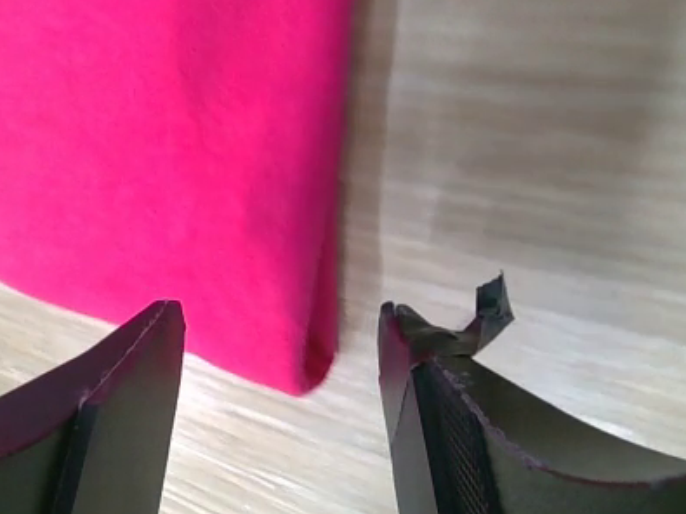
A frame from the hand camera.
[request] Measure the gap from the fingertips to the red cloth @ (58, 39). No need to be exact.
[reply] 4 in
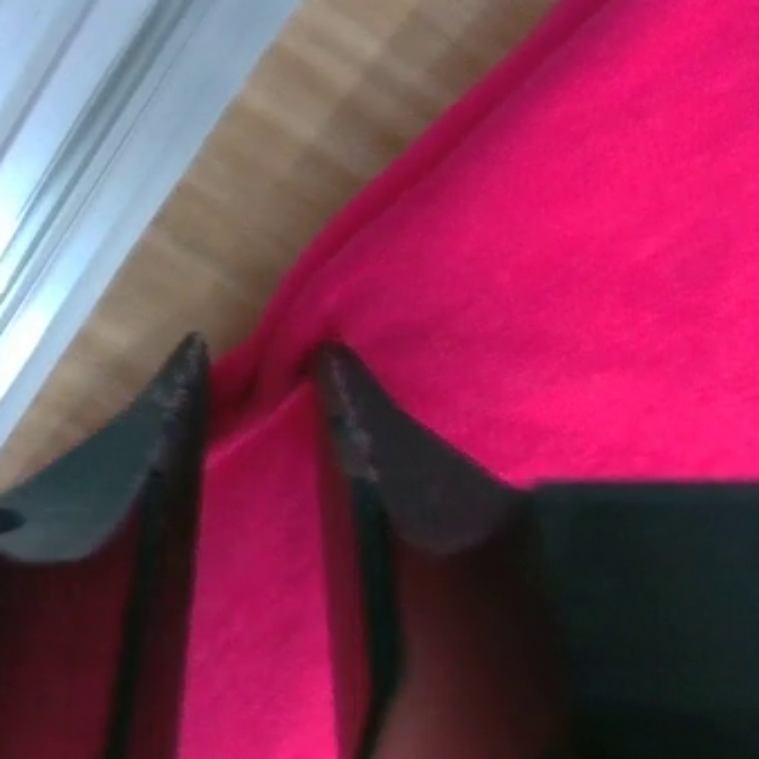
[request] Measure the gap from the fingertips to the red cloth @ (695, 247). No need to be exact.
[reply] 3 in
